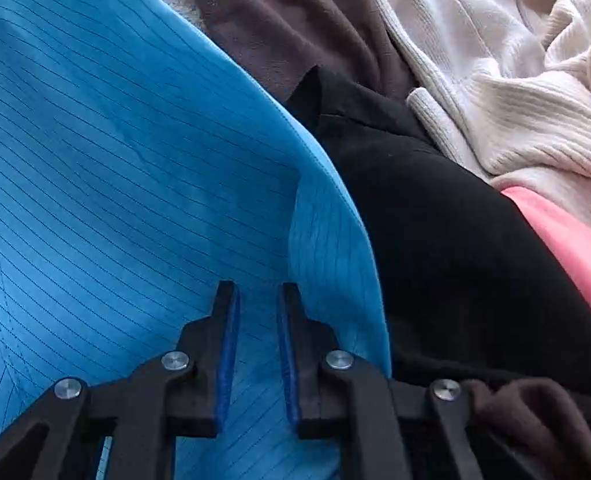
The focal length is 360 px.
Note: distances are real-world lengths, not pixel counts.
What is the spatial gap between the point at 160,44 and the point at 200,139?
3.8 centimetres

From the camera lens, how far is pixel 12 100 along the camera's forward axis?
11.3 centimetres

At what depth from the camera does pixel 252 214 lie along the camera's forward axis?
0.132 m

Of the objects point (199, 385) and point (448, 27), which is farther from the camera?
point (448, 27)

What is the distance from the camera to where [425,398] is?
7.7 cm

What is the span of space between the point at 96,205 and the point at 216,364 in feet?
0.277

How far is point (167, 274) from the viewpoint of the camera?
0.133m

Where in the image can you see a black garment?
(447,253)

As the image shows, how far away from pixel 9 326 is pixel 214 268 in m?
0.094

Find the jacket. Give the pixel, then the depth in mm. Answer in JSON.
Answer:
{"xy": [25, 161], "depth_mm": 118}

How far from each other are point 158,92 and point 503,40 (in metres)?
0.213

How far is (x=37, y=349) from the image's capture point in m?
0.112

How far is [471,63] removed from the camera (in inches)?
6.89

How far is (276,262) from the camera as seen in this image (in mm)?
136

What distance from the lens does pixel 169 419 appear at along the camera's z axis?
0.228ft

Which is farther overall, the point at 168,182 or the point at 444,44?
the point at 444,44

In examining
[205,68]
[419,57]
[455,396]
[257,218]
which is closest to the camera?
[455,396]

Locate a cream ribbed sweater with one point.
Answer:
(573, 92)

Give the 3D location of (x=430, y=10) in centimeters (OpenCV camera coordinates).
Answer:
(9.6, -14.9, 18.9)

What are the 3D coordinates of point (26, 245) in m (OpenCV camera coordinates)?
(-0.111, 0.005, 0.117)
